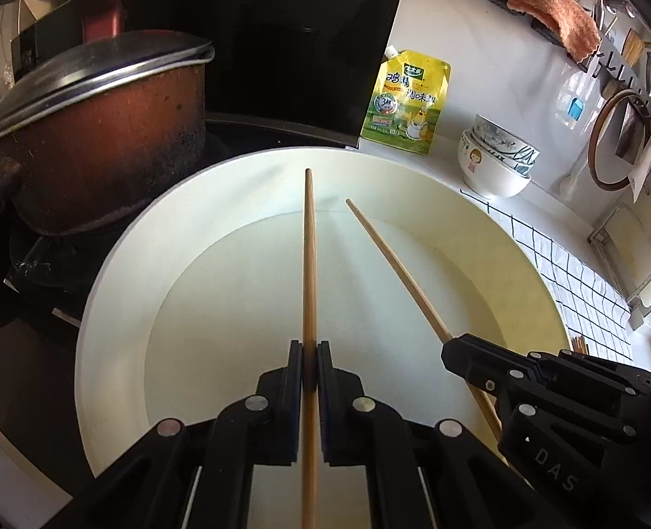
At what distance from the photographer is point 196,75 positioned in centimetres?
13.4

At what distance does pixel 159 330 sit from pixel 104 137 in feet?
0.380

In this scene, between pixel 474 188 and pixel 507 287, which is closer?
pixel 507 287

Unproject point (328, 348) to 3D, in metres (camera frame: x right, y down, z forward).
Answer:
(0.002, 0.034, 0.112)

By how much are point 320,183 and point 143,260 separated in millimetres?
143

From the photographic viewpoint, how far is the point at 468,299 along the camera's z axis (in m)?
0.215

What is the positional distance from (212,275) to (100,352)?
3.84 inches

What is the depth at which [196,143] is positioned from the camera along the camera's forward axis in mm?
173

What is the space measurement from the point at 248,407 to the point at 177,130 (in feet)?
0.526

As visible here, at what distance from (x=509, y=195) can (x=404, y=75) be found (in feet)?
0.830

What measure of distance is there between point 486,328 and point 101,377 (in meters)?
0.256

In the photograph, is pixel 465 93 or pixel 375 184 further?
pixel 465 93

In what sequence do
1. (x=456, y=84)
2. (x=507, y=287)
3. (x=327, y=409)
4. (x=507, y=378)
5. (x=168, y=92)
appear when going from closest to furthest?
1. (x=327, y=409)
2. (x=507, y=378)
3. (x=168, y=92)
4. (x=507, y=287)
5. (x=456, y=84)

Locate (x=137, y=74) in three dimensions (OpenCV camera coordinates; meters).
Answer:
(-0.088, -0.095, 0.090)

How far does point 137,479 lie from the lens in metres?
0.042

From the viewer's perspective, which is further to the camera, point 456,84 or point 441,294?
point 456,84

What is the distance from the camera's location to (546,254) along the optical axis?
34.3cm

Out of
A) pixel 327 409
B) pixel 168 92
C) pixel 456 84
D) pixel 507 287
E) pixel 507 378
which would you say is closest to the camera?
pixel 327 409

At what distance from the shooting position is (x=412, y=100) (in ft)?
1.273

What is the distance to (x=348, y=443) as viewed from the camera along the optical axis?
2.56 inches

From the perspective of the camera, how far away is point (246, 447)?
2.29 inches

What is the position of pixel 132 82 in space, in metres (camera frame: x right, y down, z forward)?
(-0.093, -0.092, 0.092)

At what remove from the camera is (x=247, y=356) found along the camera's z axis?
15.0 cm
